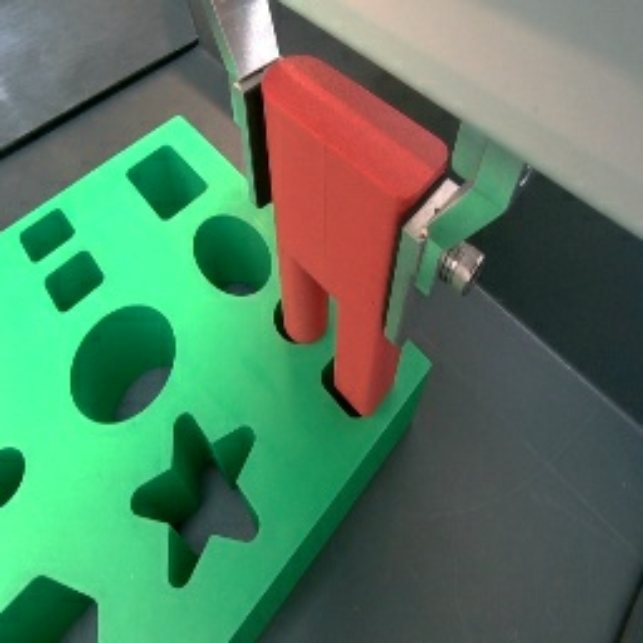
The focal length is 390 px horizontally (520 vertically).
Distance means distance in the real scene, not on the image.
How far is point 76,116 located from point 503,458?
1.398 ft

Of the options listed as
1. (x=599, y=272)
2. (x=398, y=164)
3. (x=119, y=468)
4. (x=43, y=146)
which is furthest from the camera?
(x=43, y=146)

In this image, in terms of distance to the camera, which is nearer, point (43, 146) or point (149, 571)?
point (149, 571)

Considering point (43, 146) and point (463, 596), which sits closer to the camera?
point (463, 596)

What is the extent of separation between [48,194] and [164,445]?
24.8 centimetres

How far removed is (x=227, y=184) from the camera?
25.5 centimetres

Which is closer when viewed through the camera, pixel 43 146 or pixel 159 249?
pixel 159 249

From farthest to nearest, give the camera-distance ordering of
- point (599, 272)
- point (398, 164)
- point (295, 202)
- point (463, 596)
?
point (599, 272) → point (463, 596) → point (295, 202) → point (398, 164)

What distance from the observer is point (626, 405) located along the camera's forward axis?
23.3cm

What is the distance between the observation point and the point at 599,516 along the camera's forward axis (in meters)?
0.21

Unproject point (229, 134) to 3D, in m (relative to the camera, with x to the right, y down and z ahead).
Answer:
(-0.077, -0.129, 0.358)

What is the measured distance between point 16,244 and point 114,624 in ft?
0.60

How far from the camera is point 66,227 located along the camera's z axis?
254 millimetres

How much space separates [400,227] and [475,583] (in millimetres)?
158

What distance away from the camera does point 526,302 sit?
257 millimetres

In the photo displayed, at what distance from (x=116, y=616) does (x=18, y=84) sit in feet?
1.23

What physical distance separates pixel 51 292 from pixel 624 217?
261 millimetres

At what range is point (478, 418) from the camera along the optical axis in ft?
0.77

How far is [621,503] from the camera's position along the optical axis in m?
0.21

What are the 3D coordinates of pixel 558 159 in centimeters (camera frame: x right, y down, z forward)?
(4.2, -2.1, 6.7)

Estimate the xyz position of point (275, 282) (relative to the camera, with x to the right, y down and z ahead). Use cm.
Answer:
(-2.2, -1.6, 21.9)

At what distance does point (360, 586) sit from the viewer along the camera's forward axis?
0.647 ft

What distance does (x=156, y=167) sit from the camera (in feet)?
0.92
